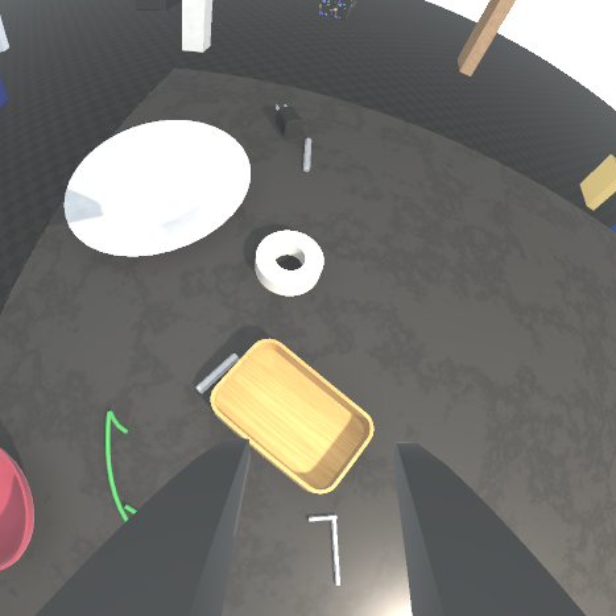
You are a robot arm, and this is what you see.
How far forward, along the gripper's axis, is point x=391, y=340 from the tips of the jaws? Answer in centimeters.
about 28cm
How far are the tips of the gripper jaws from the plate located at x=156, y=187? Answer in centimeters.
about 42cm
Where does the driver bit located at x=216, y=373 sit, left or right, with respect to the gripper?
left
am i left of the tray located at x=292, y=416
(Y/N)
N
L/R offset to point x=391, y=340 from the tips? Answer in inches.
right by 3in
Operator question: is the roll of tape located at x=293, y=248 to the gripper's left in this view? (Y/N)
Y
